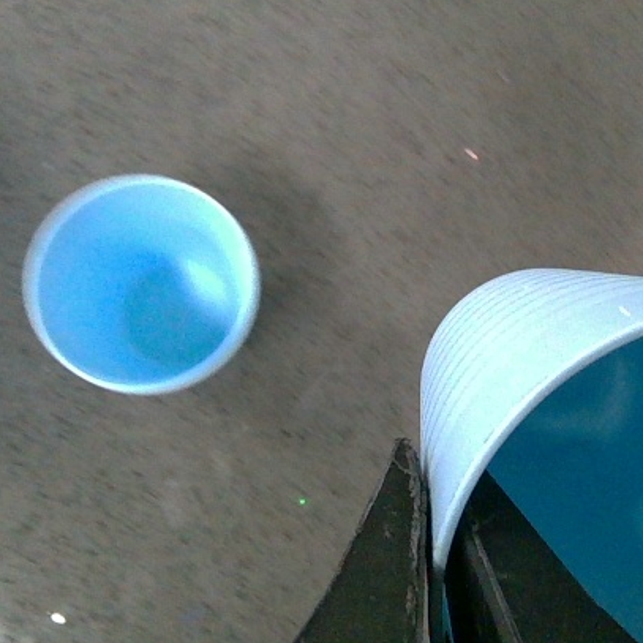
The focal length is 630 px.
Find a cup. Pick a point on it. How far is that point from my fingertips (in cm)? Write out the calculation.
Where the fingertips would meet: at (425, 455), depth: about 10.0 cm
Cup: at (142, 274), depth: about 29.2 cm
Ahead = object depth - fingertip depth = 29.2 - 10.0 = 19.2 cm
Right of the fingertips: about -11.6 cm
Down from the fingertips: about -4.1 cm
Straight-line distance = sqrt(ahead^2 + right^2 + down^2) = sqrt(19.2^2 + (-11.6)^2 + (-4.1)^2) = 22.8 cm
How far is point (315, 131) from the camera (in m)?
0.324
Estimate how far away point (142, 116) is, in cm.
30.8
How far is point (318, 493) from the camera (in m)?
0.296
